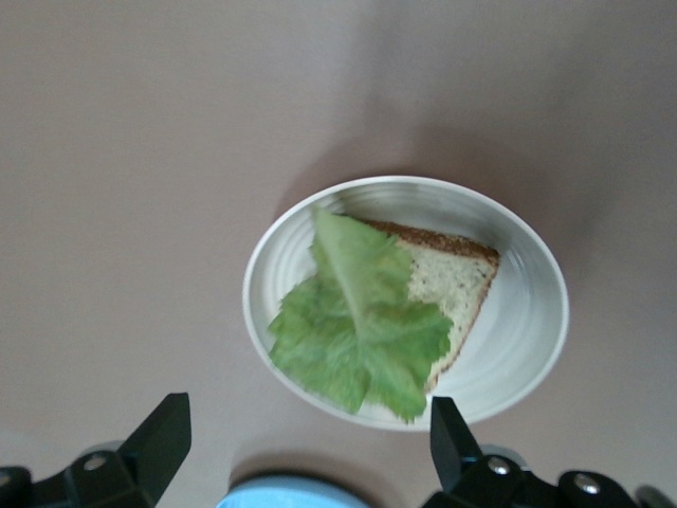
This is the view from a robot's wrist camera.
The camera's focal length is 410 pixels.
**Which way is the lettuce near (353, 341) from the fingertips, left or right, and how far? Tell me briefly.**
Just about 20 millimetres right.

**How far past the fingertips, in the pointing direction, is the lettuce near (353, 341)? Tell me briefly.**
Looks like 94 millimetres.

